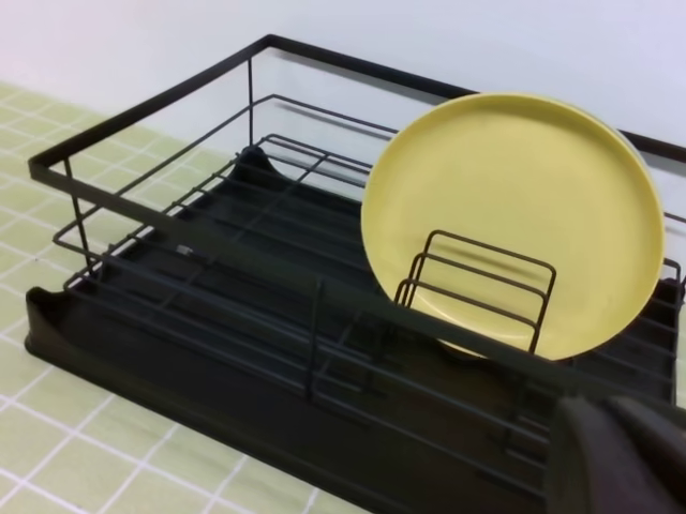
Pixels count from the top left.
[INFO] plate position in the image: 513,223
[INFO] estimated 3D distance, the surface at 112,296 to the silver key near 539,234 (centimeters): Silver key not found.
